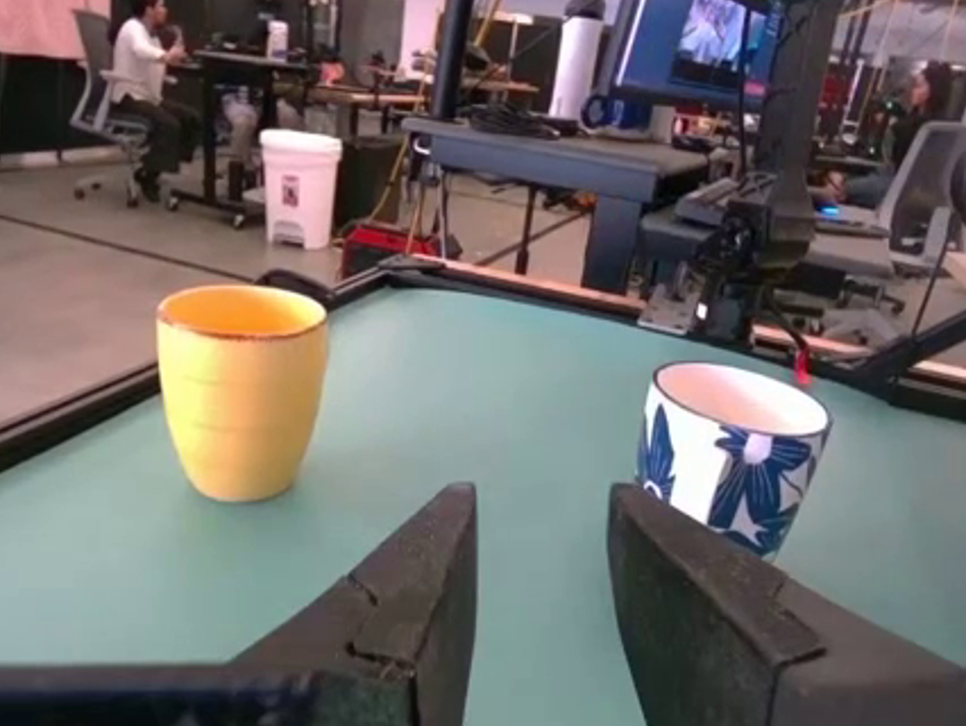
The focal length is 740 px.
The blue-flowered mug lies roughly 22.4cm from the fingertips.
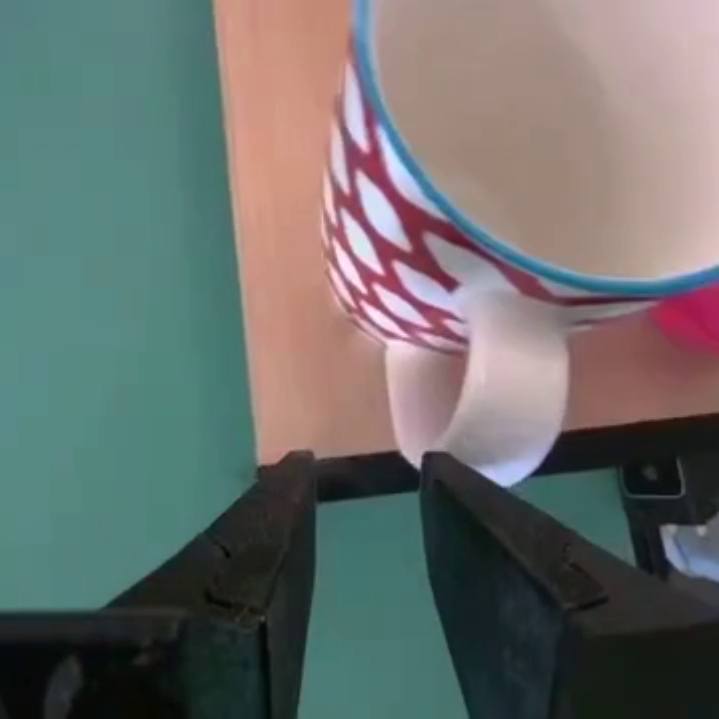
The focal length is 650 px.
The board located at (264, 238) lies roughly 11.8cm from the fingertips.
